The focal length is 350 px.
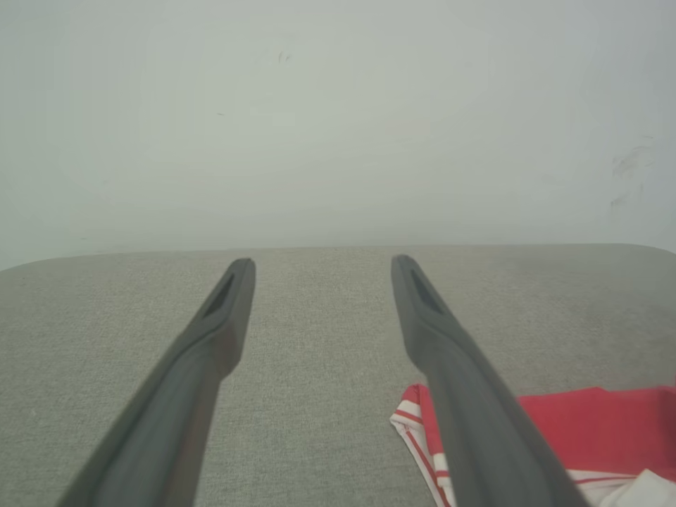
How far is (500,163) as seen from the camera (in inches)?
26.69

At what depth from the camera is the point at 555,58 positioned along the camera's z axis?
595 mm

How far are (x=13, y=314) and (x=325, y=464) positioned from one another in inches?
13.98

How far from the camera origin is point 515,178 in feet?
2.30

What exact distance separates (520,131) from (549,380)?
52.1cm

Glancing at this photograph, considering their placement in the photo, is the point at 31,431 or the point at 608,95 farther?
the point at 608,95

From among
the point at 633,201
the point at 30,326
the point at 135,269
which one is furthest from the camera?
the point at 633,201

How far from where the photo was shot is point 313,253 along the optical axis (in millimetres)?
486

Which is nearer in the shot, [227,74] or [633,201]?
[227,74]

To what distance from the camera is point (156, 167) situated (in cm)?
59.1

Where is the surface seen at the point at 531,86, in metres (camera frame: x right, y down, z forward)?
(0.354, -0.306, 0.613)

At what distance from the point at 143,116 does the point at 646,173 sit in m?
1.02

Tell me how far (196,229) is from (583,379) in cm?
62.2

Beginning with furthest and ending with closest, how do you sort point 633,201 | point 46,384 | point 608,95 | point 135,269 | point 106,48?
point 633,201
point 608,95
point 106,48
point 135,269
point 46,384

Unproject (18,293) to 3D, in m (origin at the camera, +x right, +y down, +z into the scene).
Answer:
(-0.364, 0.047, 0.382)

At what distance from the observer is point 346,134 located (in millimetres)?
606

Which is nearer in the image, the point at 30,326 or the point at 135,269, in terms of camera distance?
the point at 30,326

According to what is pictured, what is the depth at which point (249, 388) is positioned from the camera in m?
0.28

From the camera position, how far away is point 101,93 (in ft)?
1.71

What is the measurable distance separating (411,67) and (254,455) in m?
0.59

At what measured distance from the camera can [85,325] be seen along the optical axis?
13.08 inches

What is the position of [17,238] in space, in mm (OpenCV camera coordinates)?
(-598, -28, 625)

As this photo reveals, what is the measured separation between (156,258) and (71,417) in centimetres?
25.4
